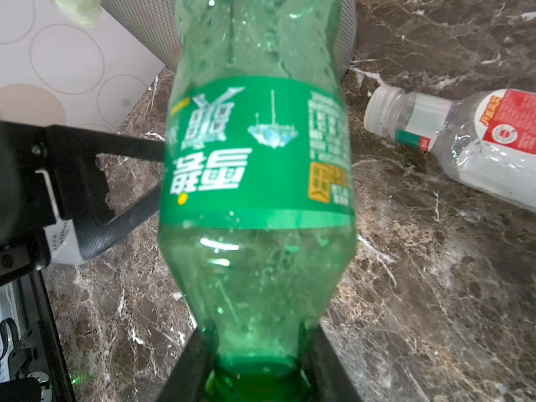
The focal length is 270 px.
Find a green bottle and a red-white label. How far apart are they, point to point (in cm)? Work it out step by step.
Green bottle: pixel (260, 215), depth ≈ 6.0 cm
Red-white label: pixel (524, 116), depth ≈ 17.3 cm
Offset in the image plane ≈ 18.0 cm
Depth offset = 17.3 - 6.0 = 11.3 cm
Distance = √(offset in the image plane² + depth offset²) = √(18.0² + 11.3²) = 21.3 cm
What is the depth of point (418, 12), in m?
0.30
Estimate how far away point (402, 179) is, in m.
0.25
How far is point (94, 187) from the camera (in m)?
0.14
